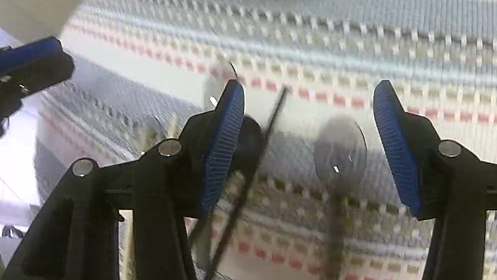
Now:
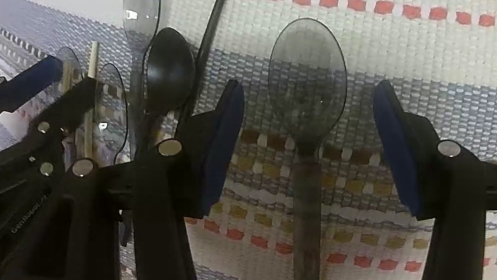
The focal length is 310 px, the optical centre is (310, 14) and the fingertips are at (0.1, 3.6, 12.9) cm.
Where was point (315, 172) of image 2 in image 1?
[341, 215]
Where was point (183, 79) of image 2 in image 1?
[255, 149]
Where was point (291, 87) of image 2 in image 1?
[329, 158]
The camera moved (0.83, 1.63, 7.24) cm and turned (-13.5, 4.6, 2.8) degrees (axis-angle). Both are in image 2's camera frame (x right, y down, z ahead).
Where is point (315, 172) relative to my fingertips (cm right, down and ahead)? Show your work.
Match in image 1: (341, 215)
Lens distortion: too large to triangulate
Estimated depth: about 12.9 cm
Right of the camera: about 0.2 cm
Down from the camera: about 7.3 cm
Offset = (right, down, depth) - fingertips = (0.2, 7.3, 12.9) - (0.1, 3.6, 12.9) = (0.1, 3.7, 0.0) cm
Between the fingers? no
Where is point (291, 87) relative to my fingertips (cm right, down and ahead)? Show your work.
Match in image 1: (329, 158)
Lens distortion: too large to triangulate
Estimated depth: about 13.9 cm
Right of the camera = (x - centre x) * depth / focal length = (291 - 310) * 13.9 / 310 = -0.9 cm
Down from the camera = (y - centre y) * depth / focal length = (87 - 14) * 13.9 / 310 = 3.3 cm
Offset = (right, down, depth) - fingertips = (-0.9, 3.3, 13.9) - (0.1, 3.6, 12.9) = (-1.0, -0.3, 1.0) cm
Between the fingers? maybe
